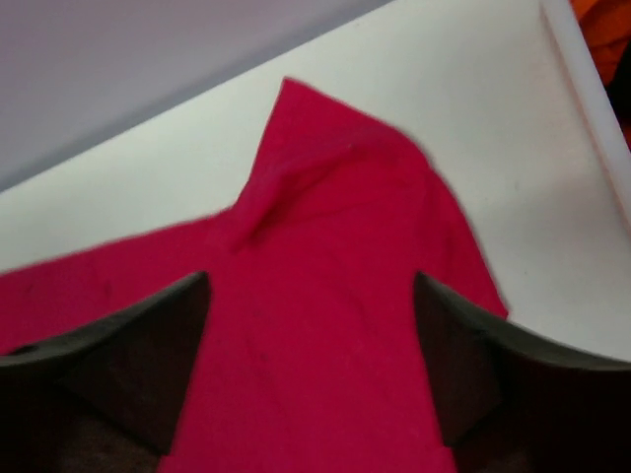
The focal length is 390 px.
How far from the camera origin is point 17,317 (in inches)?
19.22

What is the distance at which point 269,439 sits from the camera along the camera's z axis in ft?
1.28

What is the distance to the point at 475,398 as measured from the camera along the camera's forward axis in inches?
3.44

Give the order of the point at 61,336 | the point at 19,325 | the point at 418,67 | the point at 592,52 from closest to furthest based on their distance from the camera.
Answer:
the point at 61,336 → the point at 592,52 → the point at 418,67 → the point at 19,325

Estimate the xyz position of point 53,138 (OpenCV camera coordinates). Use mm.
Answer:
(-294, -105, 418)

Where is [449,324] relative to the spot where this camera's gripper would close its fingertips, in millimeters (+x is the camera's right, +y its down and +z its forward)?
(40, 6, -43)

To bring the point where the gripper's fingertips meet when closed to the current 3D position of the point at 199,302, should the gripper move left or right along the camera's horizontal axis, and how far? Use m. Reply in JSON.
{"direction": "left", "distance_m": 0.039}

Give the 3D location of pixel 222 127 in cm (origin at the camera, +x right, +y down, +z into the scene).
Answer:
(-10.8, -11.4, 41.4)

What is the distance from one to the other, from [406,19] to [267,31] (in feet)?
0.43

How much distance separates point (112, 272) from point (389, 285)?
1.047ft

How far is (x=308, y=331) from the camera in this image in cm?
38.2

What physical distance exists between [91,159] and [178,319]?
432 mm

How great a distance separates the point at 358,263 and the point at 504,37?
240mm

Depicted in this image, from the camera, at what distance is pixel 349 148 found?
1.209 feet

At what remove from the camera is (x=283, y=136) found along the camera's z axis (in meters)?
0.39

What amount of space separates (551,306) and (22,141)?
1.781 feet

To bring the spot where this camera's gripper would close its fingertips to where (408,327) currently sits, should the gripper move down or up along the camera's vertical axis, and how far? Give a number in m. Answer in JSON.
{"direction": "down", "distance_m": 0.067}

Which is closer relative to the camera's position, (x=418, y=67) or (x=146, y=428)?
(x=146, y=428)

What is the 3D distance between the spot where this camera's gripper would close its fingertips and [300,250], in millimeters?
236

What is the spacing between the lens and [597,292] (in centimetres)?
31.7

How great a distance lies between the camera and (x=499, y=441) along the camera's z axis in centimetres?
7.6

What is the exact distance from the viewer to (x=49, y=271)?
0.47m

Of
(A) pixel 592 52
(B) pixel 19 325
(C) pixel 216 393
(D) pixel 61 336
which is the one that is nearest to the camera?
(D) pixel 61 336

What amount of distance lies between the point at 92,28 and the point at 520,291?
40.3cm

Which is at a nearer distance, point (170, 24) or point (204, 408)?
point (170, 24)

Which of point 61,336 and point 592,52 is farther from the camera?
point 592,52

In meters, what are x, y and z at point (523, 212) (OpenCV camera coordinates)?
(0.172, -0.019, 0.333)
